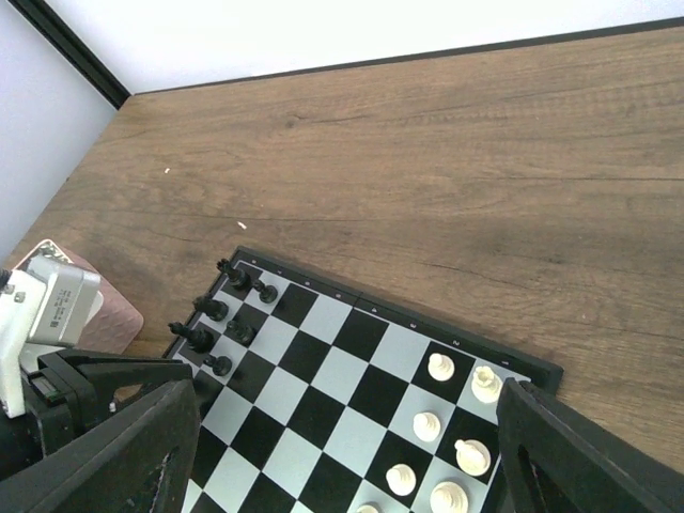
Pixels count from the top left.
**From the surface at 28,288, how far is the surface at 173,22?**
They're about 0.510 metres apart.

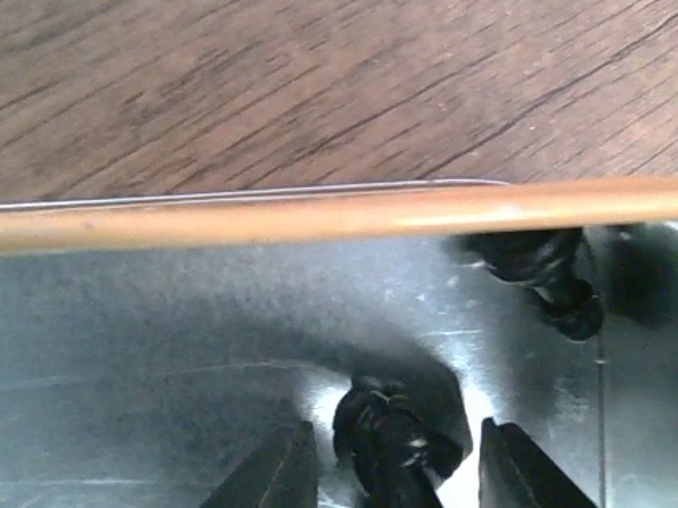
**From the surface at 59,272, how far is the surface at 140,21?**
They're about 0.039 metres apart.

